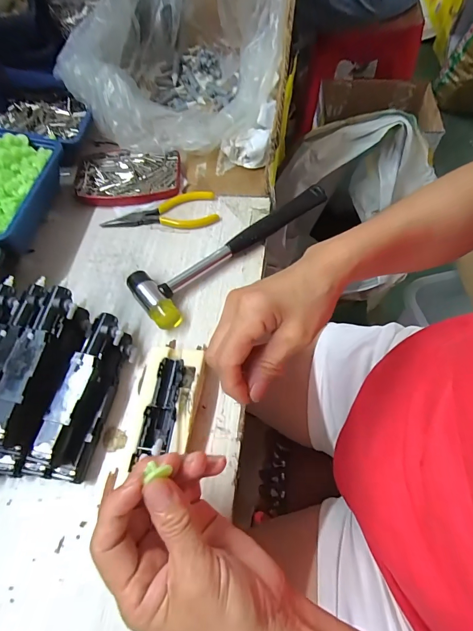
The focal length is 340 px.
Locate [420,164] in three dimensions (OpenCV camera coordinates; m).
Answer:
(0.329, -0.270, 0.613)

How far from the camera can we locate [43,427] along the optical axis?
0.243 meters

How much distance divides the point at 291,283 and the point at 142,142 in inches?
11.08

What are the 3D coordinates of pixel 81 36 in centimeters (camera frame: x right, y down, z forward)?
(-17.0, -30.5, 37.4)

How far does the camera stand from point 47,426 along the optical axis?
24.4 cm

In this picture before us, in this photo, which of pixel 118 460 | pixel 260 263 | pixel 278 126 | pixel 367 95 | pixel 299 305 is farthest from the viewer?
pixel 367 95

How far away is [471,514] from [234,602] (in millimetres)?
140

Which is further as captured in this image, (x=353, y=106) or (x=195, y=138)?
(x=353, y=106)

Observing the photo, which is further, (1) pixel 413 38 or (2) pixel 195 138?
(1) pixel 413 38

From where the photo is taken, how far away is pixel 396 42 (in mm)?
1079

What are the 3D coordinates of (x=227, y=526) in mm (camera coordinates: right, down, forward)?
(-5, 128, 207)

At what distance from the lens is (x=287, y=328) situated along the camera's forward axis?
0.217 meters

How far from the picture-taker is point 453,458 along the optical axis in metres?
0.213

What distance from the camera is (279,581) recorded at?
0.188 m

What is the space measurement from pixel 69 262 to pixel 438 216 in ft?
1.148

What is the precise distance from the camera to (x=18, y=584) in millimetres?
232

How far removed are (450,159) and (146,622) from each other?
6.052 feet

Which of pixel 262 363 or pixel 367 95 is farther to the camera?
pixel 367 95

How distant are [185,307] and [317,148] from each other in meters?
0.400

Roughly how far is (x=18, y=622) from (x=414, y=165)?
76.9 cm

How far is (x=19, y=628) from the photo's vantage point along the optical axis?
0.221 meters

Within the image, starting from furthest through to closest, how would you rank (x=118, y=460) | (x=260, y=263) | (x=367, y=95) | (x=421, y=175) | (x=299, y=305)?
1. (x=367, y=95)
2. (x=421, y=175)
3. (x=260, y=263)
4. (x=118, y=460)
5. (x=299, y=305)

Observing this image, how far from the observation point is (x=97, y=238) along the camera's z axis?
375mm
